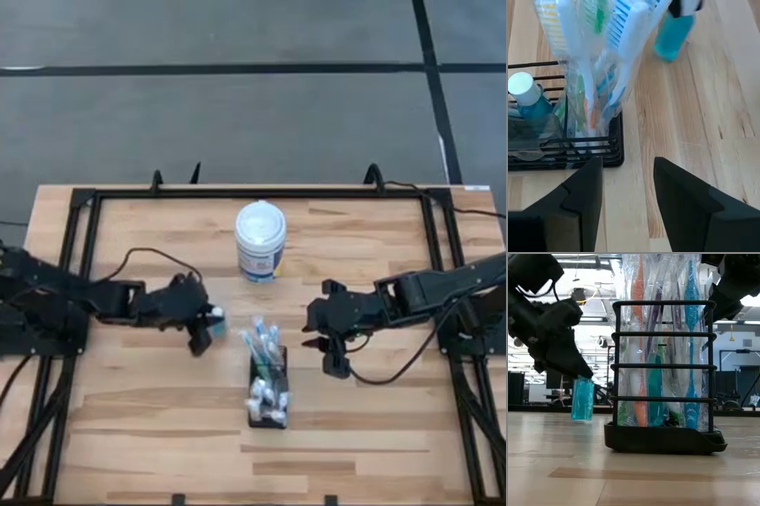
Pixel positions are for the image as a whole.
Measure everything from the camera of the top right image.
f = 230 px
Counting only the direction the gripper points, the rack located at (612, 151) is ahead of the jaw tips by 3.7 inches.
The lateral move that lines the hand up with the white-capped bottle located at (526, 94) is 3.1 inches to the left.
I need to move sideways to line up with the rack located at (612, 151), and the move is 0.2 inches to the left.
